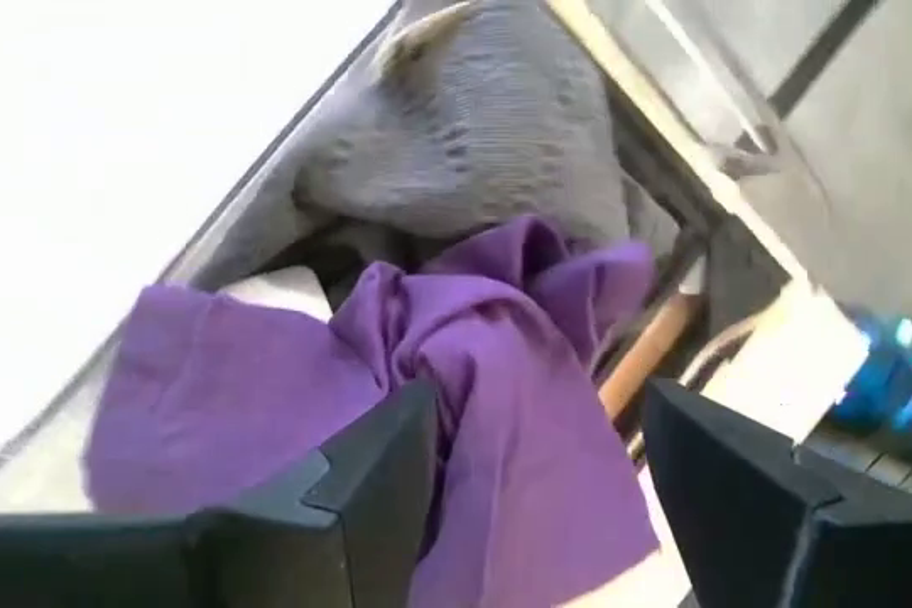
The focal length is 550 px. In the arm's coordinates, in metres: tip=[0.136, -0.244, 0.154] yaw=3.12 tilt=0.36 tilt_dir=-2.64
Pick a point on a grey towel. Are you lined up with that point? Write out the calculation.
Grey towel: pixel (455, 142)
Where the gripper would land: (410, 284)
Offset right in the picture: about 0.000 m
Offset up in the picture: about 0.056 m
Picture right, in the arm's axes = (cos(yaw), sin(yaw)) = (cos(3.12), sin(3.12)) = (-1.000, 0.022)
Picture up, in the arm's axes = (-sin(yaw), cos(yaw)) = (-0.022, -1.000)
Move = offset right * picture right + offset up * picture up = 0.000 * (-1.000, 0.022) + 0.056 * (-0.022, -1.000) = (-0.001, -0.056) m
New position = tip + move = (0.136, -0.244) + (-0.001, -0.056) = (0.135, -0.300) m
Length of the move = sqrt((-0.001)^2 + (-0.056)^2) = 0.056 m
Lined up (within 0.02 m)? 0.056 >= 0.02, so no
